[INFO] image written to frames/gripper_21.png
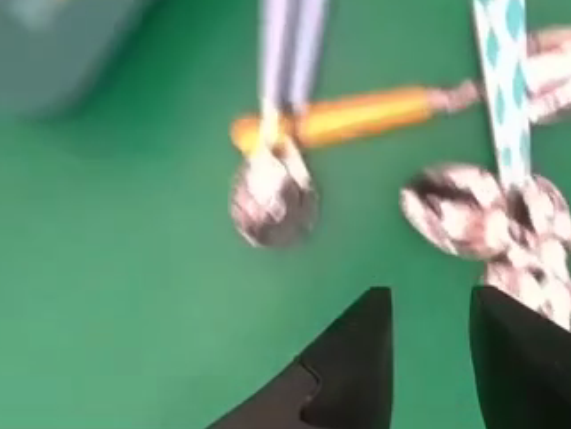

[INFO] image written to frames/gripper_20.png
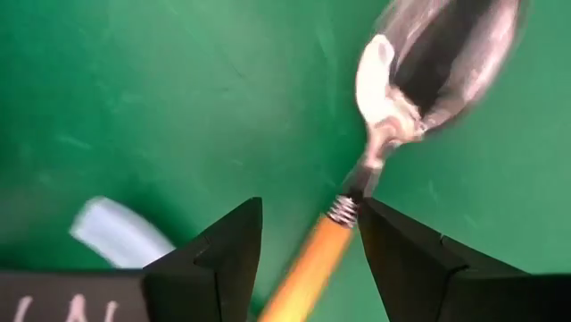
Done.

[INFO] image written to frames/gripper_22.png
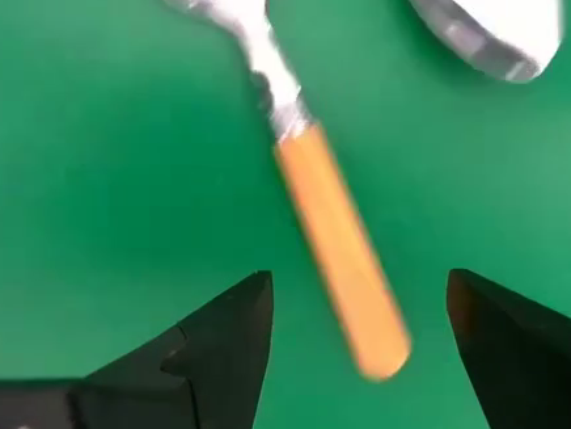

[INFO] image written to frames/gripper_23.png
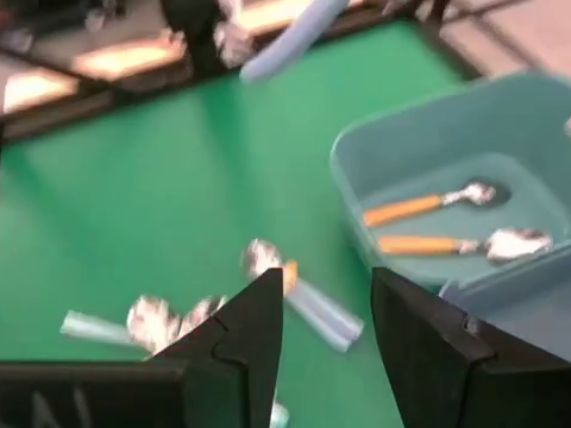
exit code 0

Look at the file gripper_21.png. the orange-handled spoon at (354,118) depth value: 28 cm
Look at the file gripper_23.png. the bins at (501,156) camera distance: 49 cm
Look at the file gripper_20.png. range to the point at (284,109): 11 cm
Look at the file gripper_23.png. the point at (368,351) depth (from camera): 38 cm
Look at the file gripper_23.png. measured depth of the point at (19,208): 54 cm
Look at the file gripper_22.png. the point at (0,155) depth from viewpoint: 12 cm
